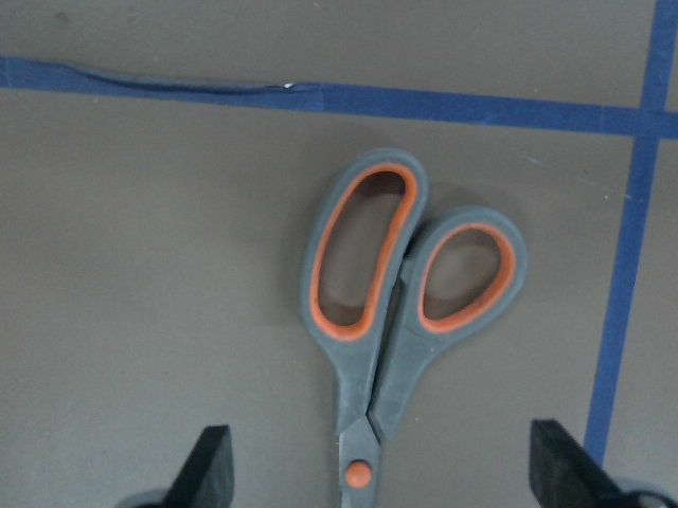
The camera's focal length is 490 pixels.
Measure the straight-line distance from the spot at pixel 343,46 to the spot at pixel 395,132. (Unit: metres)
0.034
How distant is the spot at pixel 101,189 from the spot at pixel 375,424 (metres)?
0.129
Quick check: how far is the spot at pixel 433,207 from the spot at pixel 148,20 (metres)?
0.114
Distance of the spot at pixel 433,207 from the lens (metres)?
0.177
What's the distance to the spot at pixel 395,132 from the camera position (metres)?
0.172
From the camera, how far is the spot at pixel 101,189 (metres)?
0.167
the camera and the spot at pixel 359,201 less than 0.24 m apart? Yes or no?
yes
